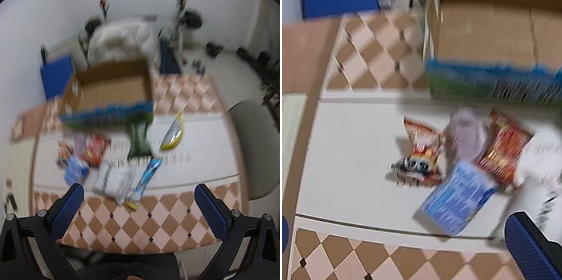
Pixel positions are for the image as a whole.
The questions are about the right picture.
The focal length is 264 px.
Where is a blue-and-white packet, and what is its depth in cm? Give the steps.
Position in the image: (457, 203)
Edges: (436, 224), (482, 170)
Size in the image = √((482 − 436)² + (224 − 170)²) = 71 px
Physical size ≈ 9.8 cm
Depth = focal length × physical size / size in the image = 264 × 9.8 / 71 = 36.4 cm
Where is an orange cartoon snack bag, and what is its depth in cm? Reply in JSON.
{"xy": [419, 152], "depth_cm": 38.1}
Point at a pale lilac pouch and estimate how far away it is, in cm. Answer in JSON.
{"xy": [465, 132], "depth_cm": 38.5}
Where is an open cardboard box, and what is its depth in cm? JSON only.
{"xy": [514, 34], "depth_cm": 46.8}
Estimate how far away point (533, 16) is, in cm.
47.4
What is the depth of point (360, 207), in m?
0.41
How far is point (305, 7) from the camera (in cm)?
90.1
